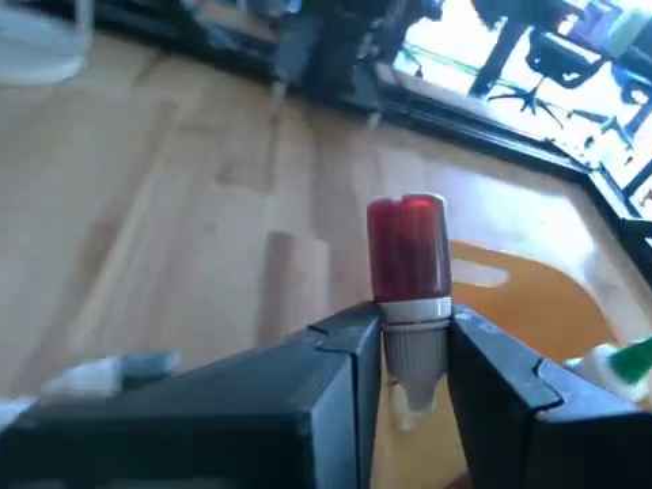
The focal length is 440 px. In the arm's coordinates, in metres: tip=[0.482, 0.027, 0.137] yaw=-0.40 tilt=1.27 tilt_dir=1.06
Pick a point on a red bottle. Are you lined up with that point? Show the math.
Red bottle: pixel (408, 258)
Where the gripper would land if it went straight down: (418, 319)
Error right in the picture ≈ -0.009 m
Error up in the picture ≈ 0.001 m
Picture right, in the arm's axes = (cos(yaw), sin(yaw)) = (cos(-0.40), sin(-0.40)) = (0.921, -0.389)
Picture up, in the arm's axes = (-sin(yaw), cos(yaw)) = (0.389, 0.921)
Move = error right · picture right + error up · picture up = -0.009 · (0.921, -0.389) + 0.001 · (0.389, 0.921) = (-0.008, 0.004) m
Goal = tip + move = (0.482, 0.027) + (-0.008, 0.004) = (0.474, 0.031) m
Length of the move = √((-0.008)² + 0.004²) = 0.009 m
Lined up (within 0.02 m)? 0.009 < 0.02, so yes
